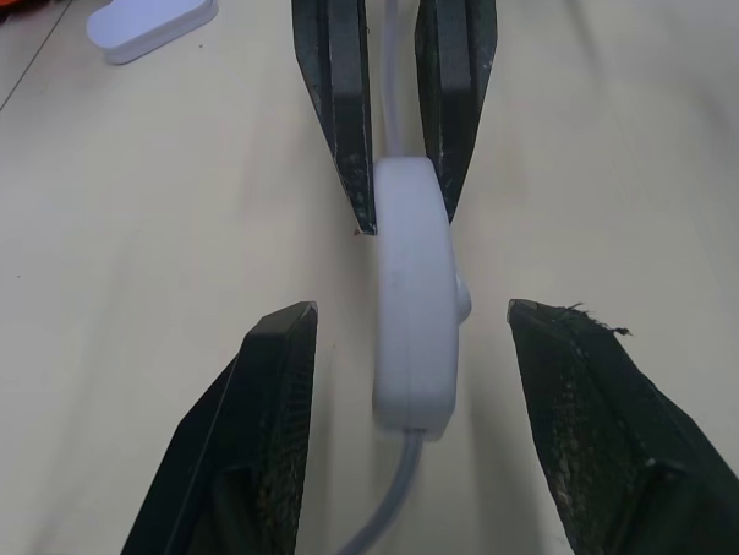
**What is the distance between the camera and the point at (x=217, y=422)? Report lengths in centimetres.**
6.6 centimetres

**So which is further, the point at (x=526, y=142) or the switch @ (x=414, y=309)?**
the point at (x=526, y=142)

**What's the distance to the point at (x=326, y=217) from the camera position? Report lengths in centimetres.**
19.0 centimetres

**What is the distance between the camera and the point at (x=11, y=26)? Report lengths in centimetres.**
30.8 centimetres

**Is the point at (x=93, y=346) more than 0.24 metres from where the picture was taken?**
no

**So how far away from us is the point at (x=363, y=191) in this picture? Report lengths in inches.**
3.9 inches

